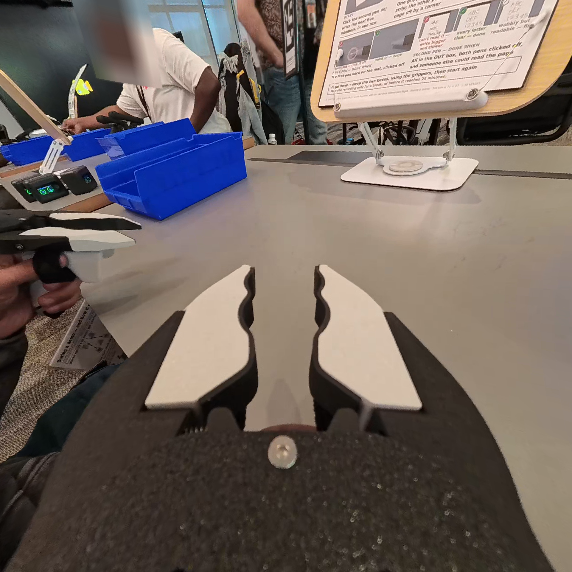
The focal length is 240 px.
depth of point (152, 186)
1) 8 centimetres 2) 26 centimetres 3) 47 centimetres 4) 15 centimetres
3
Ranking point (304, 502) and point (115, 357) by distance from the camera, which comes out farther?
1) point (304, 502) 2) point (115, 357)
2
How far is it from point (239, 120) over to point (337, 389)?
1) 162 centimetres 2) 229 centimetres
1
